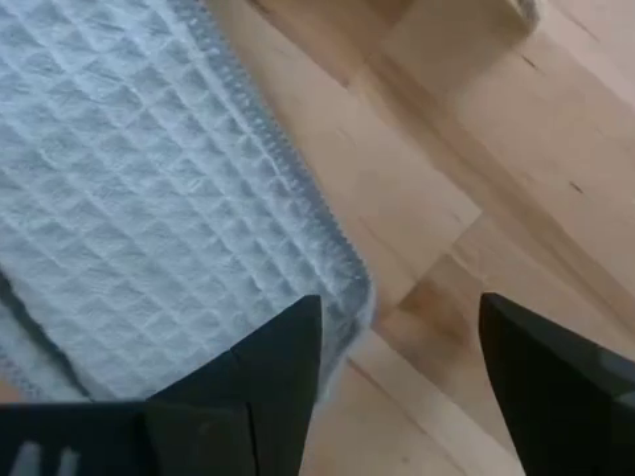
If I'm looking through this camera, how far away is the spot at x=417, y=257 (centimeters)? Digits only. 11.2
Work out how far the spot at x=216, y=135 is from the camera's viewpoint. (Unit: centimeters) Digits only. 11.6
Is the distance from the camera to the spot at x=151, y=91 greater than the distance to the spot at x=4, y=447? yes
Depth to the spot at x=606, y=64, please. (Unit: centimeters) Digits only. 10.1
